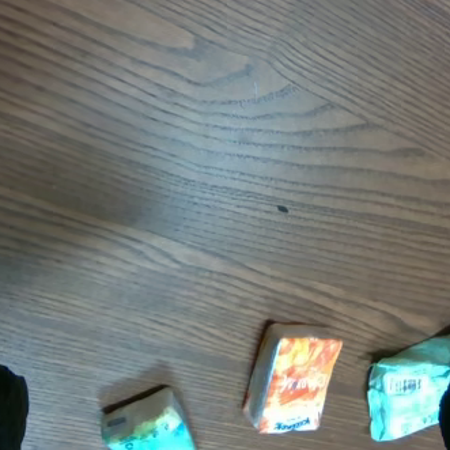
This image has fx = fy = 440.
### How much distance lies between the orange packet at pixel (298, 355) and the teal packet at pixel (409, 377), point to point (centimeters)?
10.3 cm.

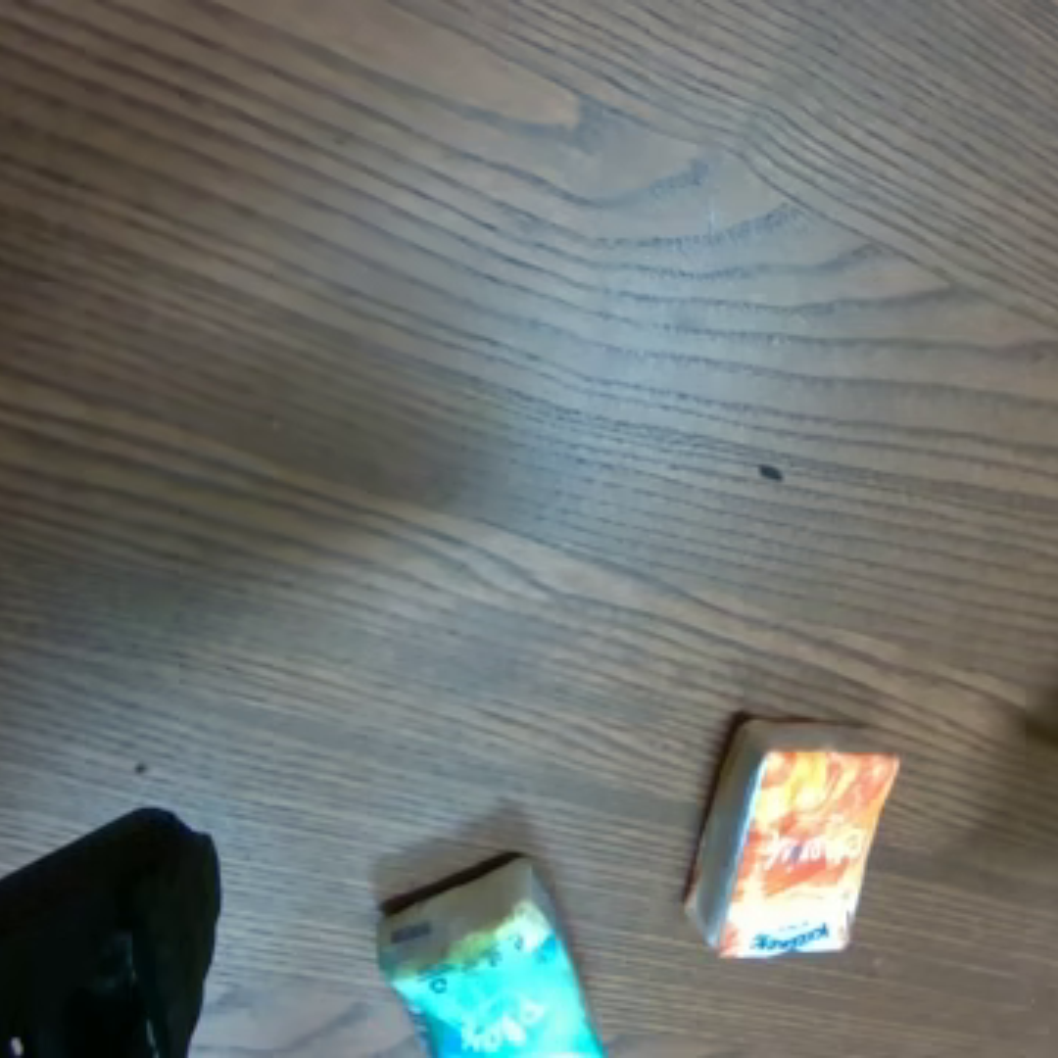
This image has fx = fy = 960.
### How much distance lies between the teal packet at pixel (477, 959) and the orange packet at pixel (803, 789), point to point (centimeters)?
11.1 cm.

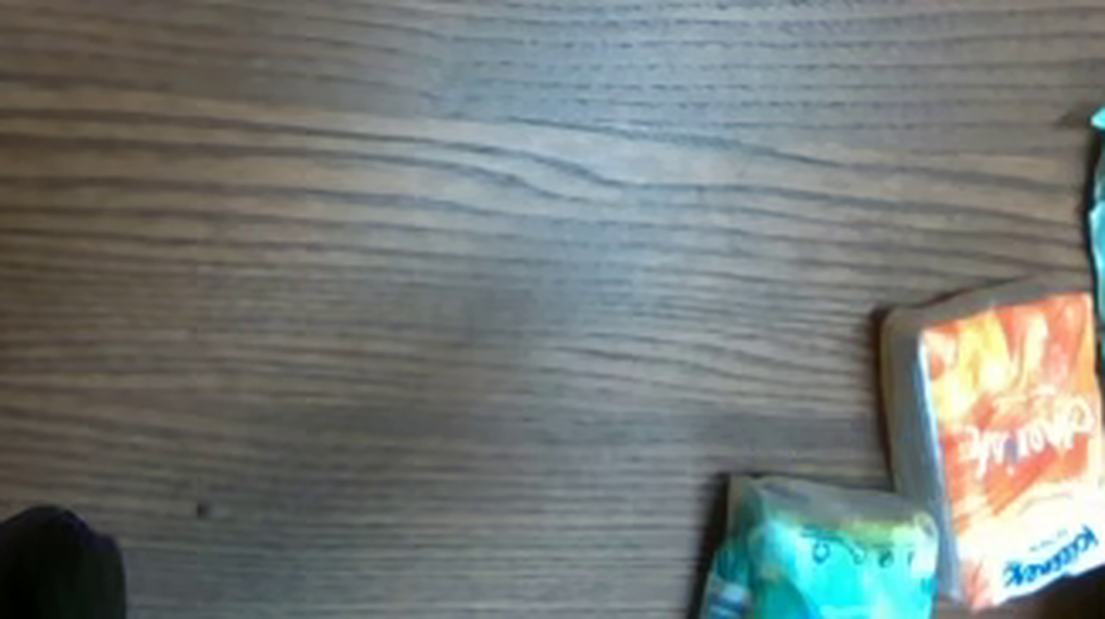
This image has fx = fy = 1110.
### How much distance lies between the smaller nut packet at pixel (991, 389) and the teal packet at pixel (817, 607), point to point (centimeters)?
6.9 cm.

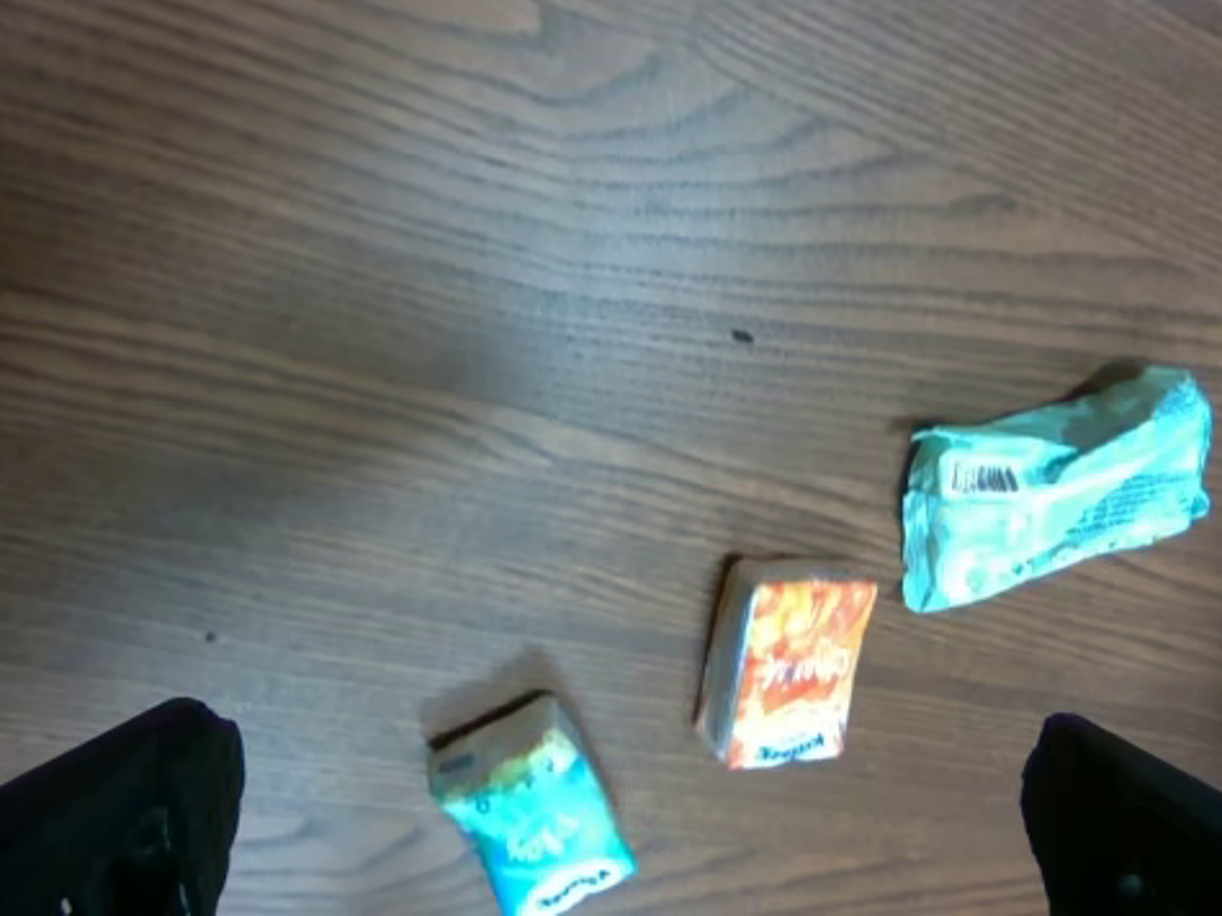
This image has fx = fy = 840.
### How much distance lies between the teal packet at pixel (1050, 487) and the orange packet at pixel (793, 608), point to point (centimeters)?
10.8 cm.

